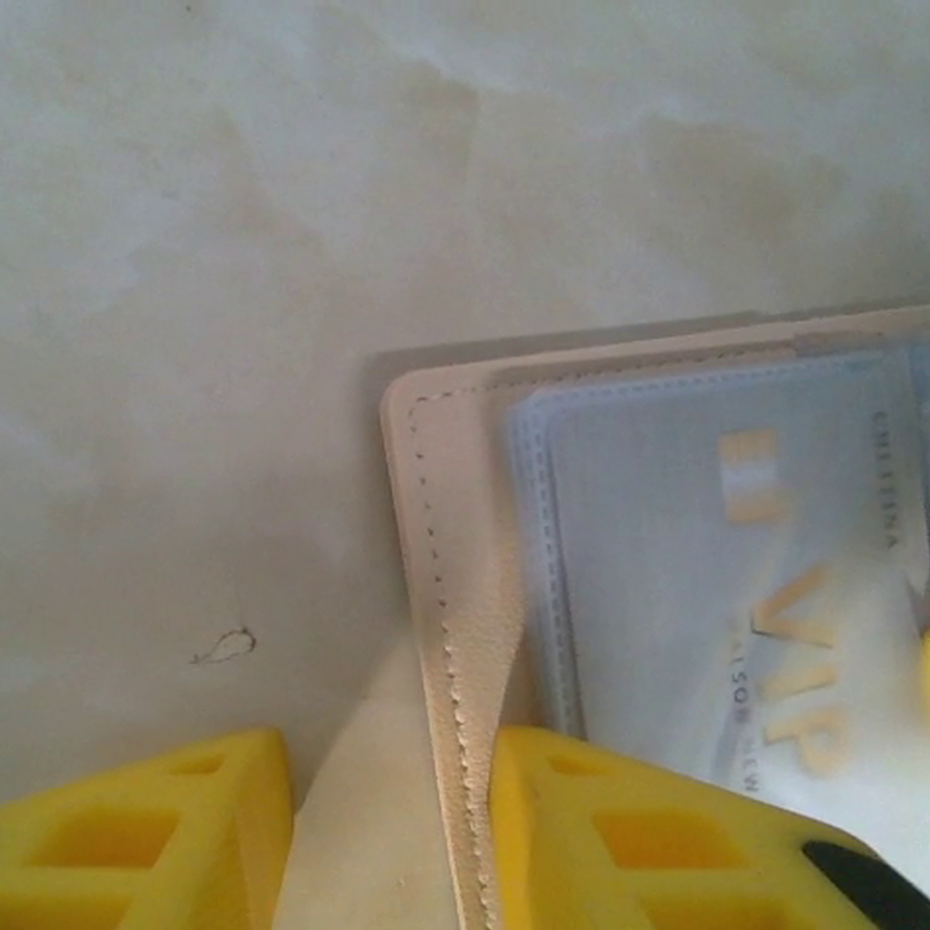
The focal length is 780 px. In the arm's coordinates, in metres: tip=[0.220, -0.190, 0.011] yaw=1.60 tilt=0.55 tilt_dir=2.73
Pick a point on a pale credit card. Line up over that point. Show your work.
Pale credit card: pixel (730, 611)
Spot straight below the gripper: (383, 757)
Offset right in the picture: about 0.042 m
Offset up in the picture: about 0.018 m
Picture right, in the arm's axes = (cos(yaw), sin(yaw)) = (cos(1.60), sin(1.60)) = (-0.029, 1.000)
Picture up, in the arm's axes = (-sin(yaw), cos(yaw)) = (-1.000, -0.029)
Move = offset right * picture right + offset up * picture up = 0.042 * (-0.029, 1.000) + 0.018 * (-1.000, -0.029) = (-0.019, 0.041) m
Target = tip + move = (0.220, -0.190) + (-0.019, 0.041) = (0.201, -0.149) m
Length of the move = sqrt((-0.019)^2 + 0.041^2) = 0.045 m
Lined up already (within 0.02 m)? 0.045 >= 0.02, so no
